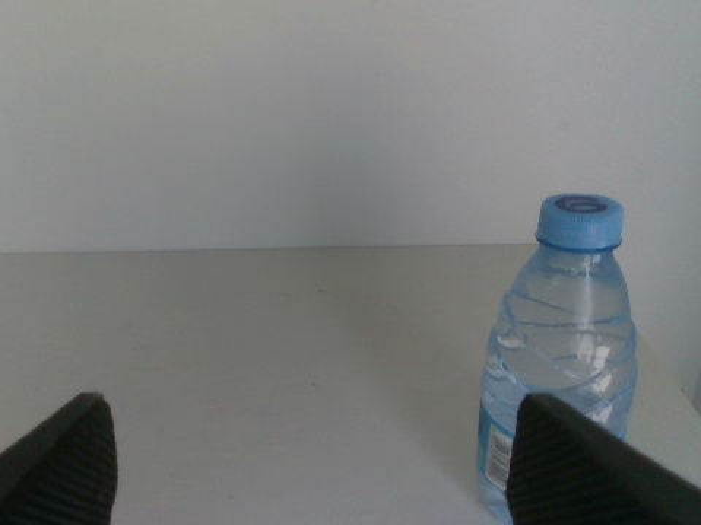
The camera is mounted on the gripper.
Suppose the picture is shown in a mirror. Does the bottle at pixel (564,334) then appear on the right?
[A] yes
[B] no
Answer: [B] no
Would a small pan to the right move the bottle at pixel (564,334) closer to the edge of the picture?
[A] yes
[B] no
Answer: [B] no
